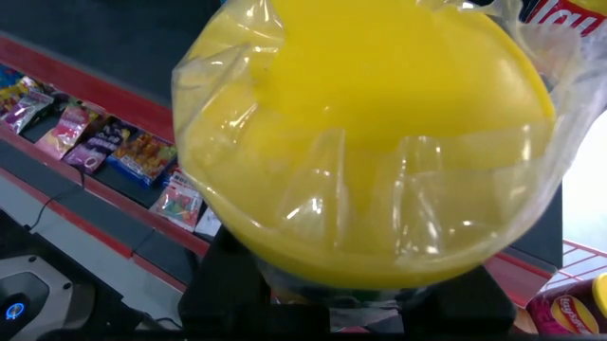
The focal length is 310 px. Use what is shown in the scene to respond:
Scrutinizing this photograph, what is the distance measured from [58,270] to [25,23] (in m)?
0.393

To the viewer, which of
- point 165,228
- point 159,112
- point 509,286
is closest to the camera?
point 509,286

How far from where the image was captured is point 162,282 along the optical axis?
1099 millimetres

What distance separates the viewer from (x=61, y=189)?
1255 mm

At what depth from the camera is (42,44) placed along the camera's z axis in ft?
1.446

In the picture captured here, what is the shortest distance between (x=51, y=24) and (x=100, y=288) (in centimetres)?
41.2

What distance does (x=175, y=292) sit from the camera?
3.564 ft

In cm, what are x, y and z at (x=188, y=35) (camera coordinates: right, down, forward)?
(-16.9, -20.2, 46.2)

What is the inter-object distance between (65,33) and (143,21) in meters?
0.110

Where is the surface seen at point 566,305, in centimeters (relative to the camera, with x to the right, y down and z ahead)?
(33.7, 17.1, 39.5)

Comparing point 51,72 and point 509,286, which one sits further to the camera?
point 51,72

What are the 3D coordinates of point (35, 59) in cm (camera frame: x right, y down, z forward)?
(-37.0, -15.6, 43.2)

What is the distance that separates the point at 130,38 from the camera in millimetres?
454

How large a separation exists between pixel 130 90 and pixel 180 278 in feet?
2.786

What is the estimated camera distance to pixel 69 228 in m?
1.203

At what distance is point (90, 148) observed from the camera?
0.850 meters

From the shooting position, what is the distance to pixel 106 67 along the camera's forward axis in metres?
0.406

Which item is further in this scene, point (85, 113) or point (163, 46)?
point (85, 113)

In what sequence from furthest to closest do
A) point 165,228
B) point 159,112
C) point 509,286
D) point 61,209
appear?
point 61,209, point 165,228, point 159,112, point 509,286

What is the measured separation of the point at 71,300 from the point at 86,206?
3.530ft

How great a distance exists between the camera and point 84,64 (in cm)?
41.0

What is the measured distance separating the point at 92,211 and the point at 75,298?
1.042m

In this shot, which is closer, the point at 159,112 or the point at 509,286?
the point at 509,286
